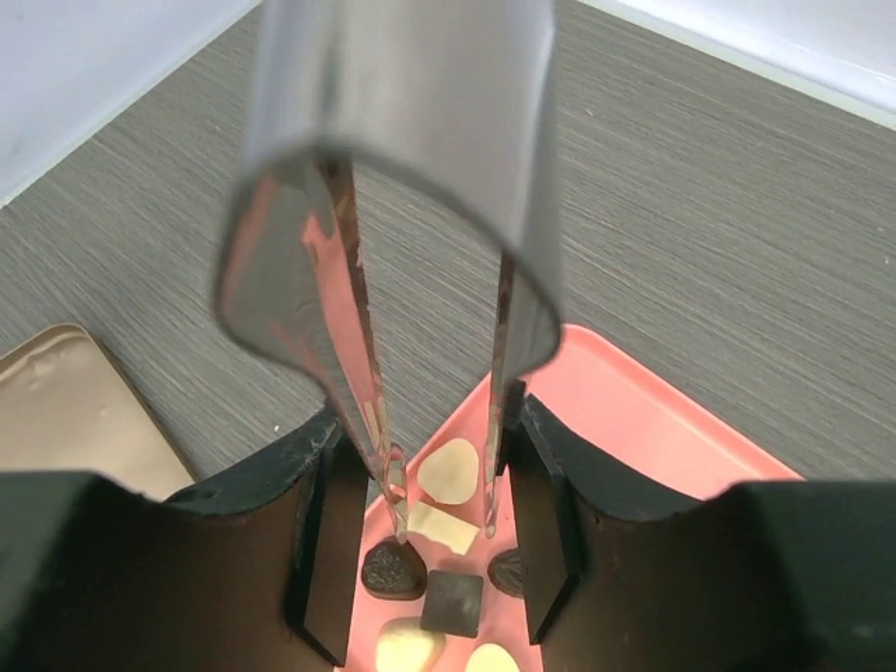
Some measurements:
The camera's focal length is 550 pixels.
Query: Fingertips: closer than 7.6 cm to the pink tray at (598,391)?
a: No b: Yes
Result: a: No
